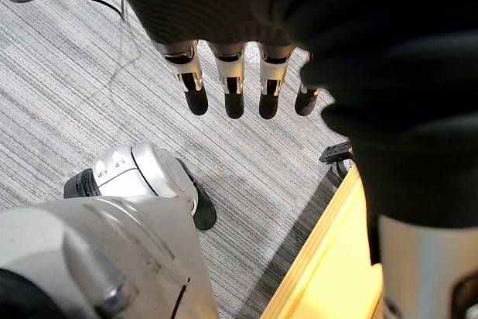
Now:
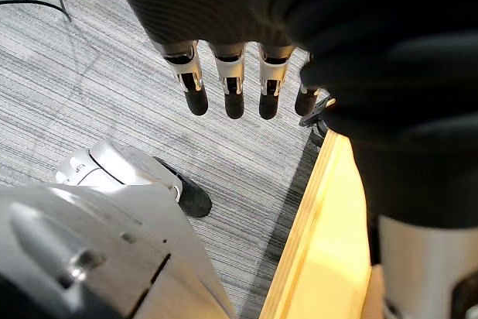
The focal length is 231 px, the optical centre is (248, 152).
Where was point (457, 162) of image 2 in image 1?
on the gripper
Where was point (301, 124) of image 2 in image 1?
[321, 159]
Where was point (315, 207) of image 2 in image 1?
[319, 252]
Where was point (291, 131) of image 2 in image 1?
[310, 164]
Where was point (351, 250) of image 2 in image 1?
[349, 303]
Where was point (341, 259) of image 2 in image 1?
[337, 310]
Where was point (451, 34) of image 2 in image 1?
on the gripper
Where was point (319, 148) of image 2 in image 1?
[334, 187]
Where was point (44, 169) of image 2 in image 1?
[72, 150]
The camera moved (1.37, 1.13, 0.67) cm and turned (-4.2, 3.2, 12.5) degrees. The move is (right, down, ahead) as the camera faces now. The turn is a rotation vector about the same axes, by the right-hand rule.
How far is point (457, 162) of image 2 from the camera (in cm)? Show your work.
In image 1: it moves with the camera, so can't triangulate
Estimated depth ≈ 4.8 cm
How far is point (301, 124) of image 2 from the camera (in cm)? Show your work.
In image 1: (321, 159)
Lens distortion: small
Without the rotation = (321, 159) rotated by (4.2, -3.2, -12.5) degrees = (305, 128)
Shift in x = 305 - 301 = 4 px, too small to triangulate
Estimated depth ≈ 66.1 cm
